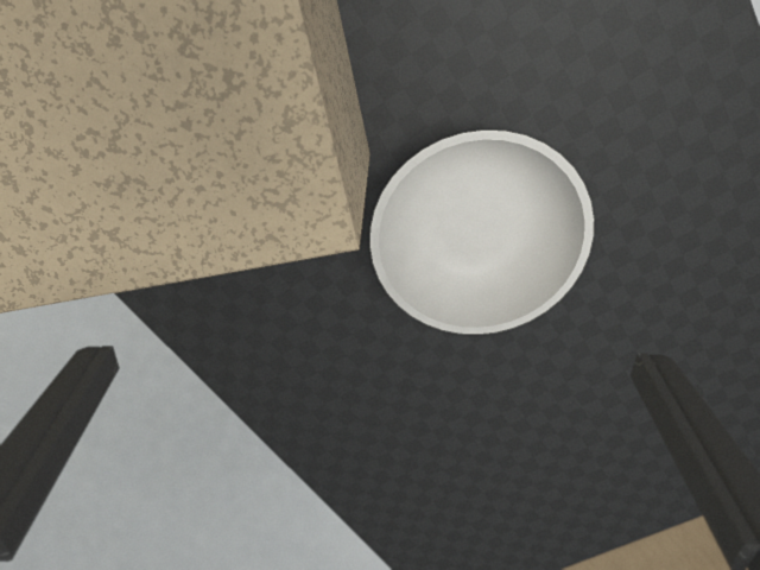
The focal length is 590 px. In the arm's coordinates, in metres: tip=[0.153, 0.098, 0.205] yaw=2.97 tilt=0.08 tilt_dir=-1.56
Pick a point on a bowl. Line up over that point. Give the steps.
Bowl: at (481, 232)
Where the gripper would land: (383, 162)
Error right in the image ≈ 0.039 m
Error up in the image ≈ -0.026 m
Image right, in the arm's axes = (cos(yaw), sin(yaw)) = (cos(2.97), sin(2.97)) = (-0.985, 0.171)
Image up, in the arm's axes = (-sin(yaw), cos(yaw)) = (-0.171, -0.985)
Move = error right × image right + error up × image up = 0.039 × (-0.985, 0.171) + (-0.026) × (-0.171, -0.985) = (-0.034, 0.032) m
Target = tip + move = (0.153, 0.098) + (-0.034, 0.032) = (0.119, 0.130) m
Distance to move = √((-0.034)² + 0.032²) = 0.047 m
Lined up already (within 0.02 m)? 0.047 ≥ 0.02, so no
